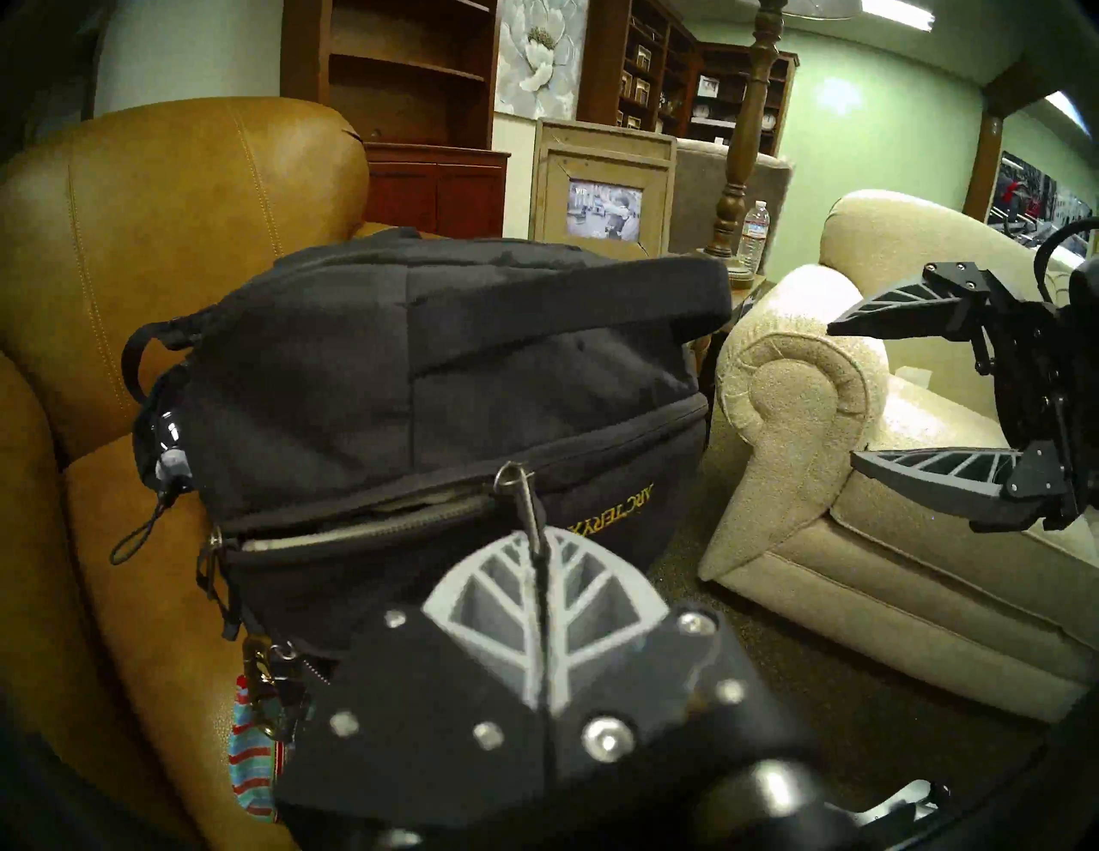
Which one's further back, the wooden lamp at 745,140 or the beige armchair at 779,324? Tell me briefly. the wooden lamp
